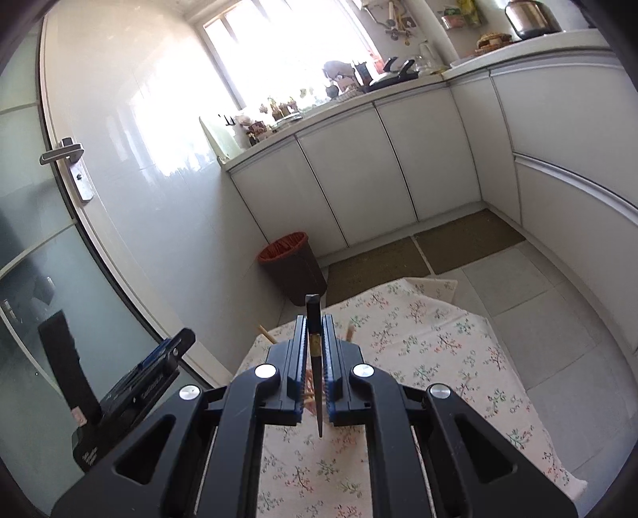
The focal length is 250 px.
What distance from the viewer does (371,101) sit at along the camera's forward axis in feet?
2.992

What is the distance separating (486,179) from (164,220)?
137.4 cm

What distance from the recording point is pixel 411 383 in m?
0.369

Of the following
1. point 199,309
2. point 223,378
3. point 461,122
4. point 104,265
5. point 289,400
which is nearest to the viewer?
point 289,400

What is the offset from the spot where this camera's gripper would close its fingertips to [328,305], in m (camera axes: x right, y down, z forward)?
(0.063, 0.153, 0.983)

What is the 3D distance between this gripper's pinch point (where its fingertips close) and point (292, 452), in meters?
0.370

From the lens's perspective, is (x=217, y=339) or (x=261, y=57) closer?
(x=217, y=339)

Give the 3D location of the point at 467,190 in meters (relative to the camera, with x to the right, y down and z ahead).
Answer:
(0.797, -0.382, 1.063)

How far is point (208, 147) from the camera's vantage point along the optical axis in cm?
105.6

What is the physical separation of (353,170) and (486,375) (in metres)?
1.020

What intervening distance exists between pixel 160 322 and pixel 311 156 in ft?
3.108

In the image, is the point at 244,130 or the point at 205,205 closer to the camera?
the point at 205,205

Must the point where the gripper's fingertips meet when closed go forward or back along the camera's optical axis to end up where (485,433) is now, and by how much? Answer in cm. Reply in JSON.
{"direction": "back", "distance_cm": 8.5}

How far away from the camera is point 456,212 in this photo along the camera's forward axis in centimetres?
114.6

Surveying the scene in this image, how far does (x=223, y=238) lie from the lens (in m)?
0.989

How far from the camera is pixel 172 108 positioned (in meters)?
0.821

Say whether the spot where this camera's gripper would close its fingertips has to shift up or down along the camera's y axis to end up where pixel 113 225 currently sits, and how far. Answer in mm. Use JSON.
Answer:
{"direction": "up", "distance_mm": 120}

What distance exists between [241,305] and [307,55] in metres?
1.700

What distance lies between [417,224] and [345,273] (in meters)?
0.470

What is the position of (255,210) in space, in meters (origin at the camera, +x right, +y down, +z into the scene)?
(-0.315, -0.283, 1.259)

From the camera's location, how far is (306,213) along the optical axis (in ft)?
4.067

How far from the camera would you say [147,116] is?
2.181ft

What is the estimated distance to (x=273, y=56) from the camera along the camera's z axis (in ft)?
4.281

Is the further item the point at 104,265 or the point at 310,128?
the point at 310,128

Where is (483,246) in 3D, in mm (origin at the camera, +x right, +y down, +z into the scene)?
(759, -78, 919)

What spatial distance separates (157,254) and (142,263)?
0.239 feet

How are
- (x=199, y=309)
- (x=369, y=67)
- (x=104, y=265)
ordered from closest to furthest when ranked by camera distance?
(x=104, y=265) → (x=199, y=309) → (x=369, y=67)
